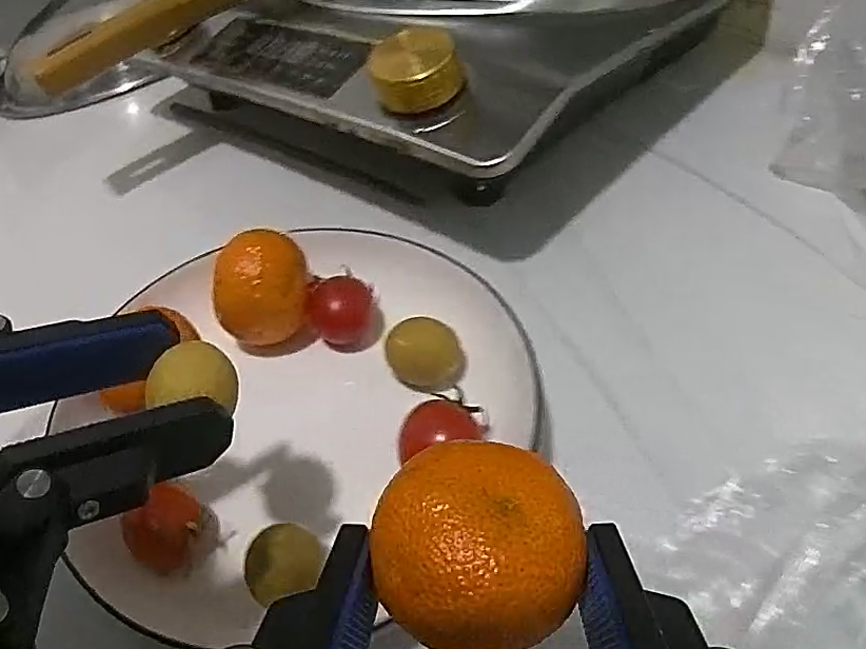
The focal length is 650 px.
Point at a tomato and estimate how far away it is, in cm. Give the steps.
Position in the image: (435, 419)
Edge pixels: (399, 436), (478, 412)
Span in pixels = √((478 - 399)² + (436 - 412)²) = 83 px
Actual span ≈ 2.6 cm
Distance from the camera = focal length · actual span / span in pixels = 650 · 2.6 / 83 = 20.4 cm
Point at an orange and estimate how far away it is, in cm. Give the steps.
Position in the image: (476, 534)
Edge pixels: (370, 549), (585, 549)
Span in pixels = 585 - 370 = 215 px
Actual span ≈ 3.6 cm
Distance from the camera = focal length · actual span / span in pixels = 650 · 3.6 / 215 = 10.9 cm
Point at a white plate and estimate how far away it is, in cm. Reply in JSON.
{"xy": [313, 458], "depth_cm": 22.0}
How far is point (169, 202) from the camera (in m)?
0.339
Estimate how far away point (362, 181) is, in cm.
34.3
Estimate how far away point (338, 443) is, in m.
0.225
